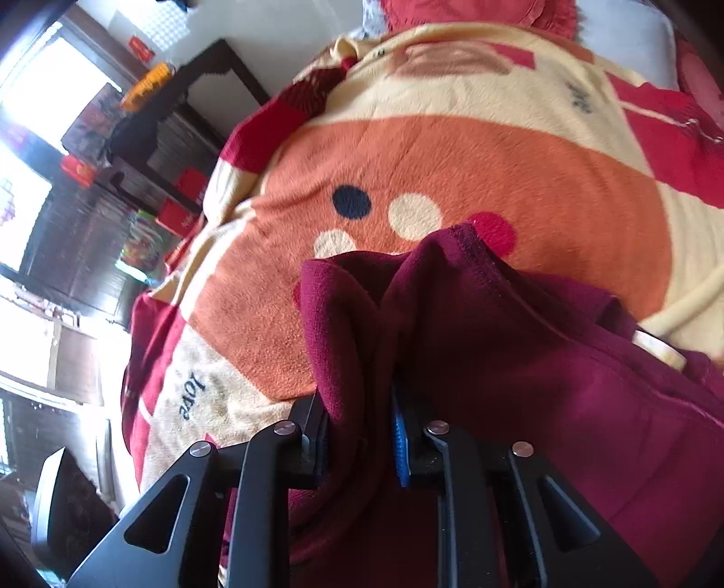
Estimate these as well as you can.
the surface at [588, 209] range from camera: 110 millimeters
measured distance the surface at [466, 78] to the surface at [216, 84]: 1843 millimeters
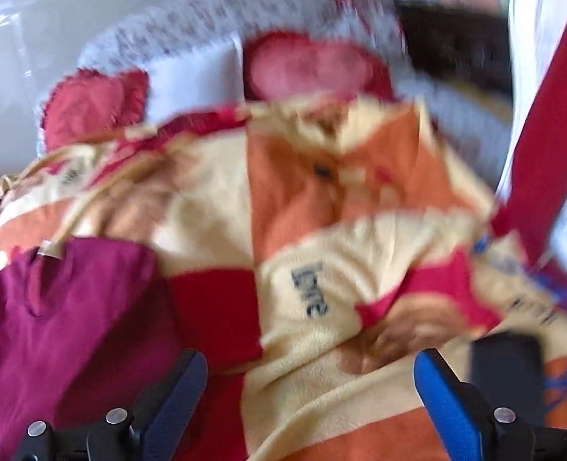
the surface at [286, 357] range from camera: 212 millimeters
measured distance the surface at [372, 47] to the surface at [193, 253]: 941 millimeters
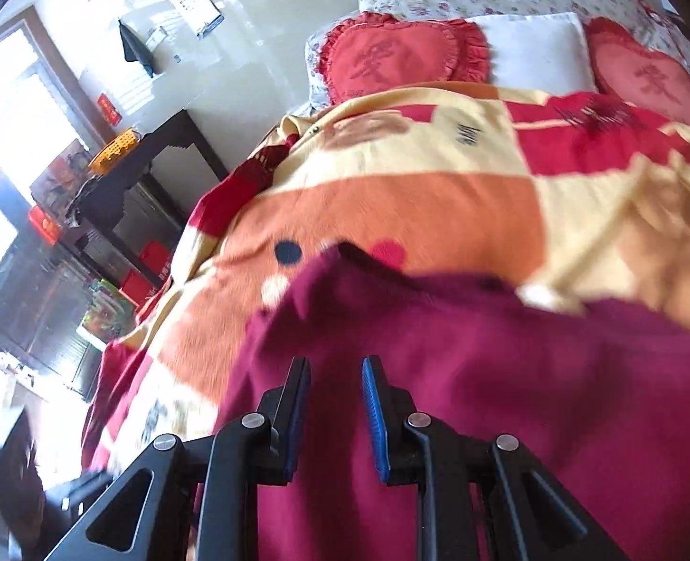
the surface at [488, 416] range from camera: 104 millimeters
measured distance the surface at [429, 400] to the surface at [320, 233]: 176 millimeters
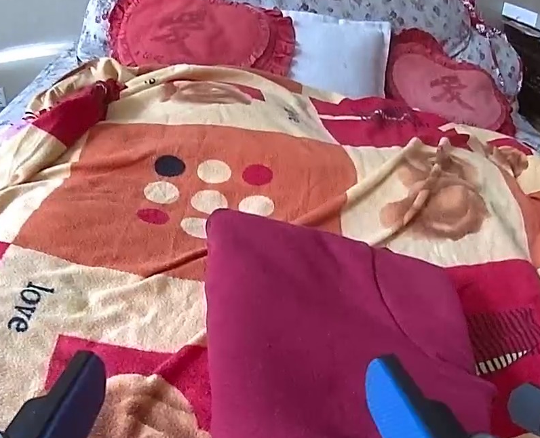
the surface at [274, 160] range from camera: 487 millimeters
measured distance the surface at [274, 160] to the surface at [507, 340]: 327 millimeters
